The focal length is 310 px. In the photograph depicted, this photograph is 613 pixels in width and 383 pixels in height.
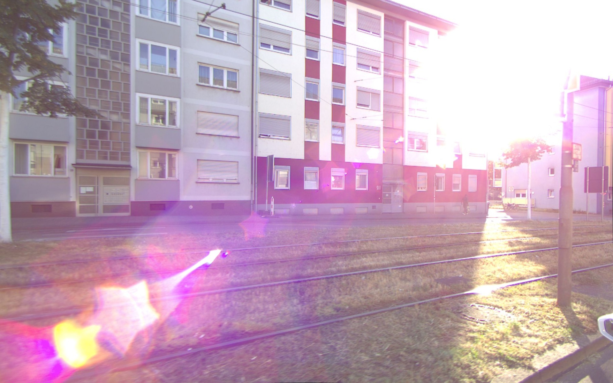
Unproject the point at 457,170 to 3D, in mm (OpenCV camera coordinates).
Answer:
(13494, -2023, 28635)

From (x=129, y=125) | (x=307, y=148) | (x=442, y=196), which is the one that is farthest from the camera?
(x=442, y=196)

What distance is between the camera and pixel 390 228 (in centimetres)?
1133

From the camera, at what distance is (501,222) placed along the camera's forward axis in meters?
14.7

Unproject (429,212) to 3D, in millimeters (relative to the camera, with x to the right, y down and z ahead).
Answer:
(9670, 1419, 25086)

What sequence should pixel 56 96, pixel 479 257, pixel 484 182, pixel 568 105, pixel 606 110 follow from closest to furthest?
pixel 568 105
pixel 479 257
pixel 56 96
pixel 484 182
pixel 606 110

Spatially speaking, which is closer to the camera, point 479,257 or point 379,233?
point 479,257

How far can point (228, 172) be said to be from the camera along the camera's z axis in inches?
767

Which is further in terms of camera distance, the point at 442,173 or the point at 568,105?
the point at 442,173

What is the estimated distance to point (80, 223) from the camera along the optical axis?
1374 centimetres

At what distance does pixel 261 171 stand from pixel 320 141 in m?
4.86

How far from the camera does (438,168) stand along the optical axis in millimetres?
27530

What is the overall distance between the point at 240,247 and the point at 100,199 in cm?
1276

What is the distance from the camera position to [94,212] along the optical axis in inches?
635

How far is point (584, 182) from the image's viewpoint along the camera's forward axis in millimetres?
20497

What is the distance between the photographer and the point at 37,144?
15942mm

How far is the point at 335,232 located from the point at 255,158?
11354 millimetres

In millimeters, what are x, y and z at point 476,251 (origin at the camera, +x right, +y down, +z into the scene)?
(3949, 1296, 7410)

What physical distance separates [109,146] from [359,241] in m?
14.7

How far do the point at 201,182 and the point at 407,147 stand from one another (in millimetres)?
16532

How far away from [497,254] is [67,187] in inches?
722

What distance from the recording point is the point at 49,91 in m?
8.21

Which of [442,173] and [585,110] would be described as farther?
[585,110]
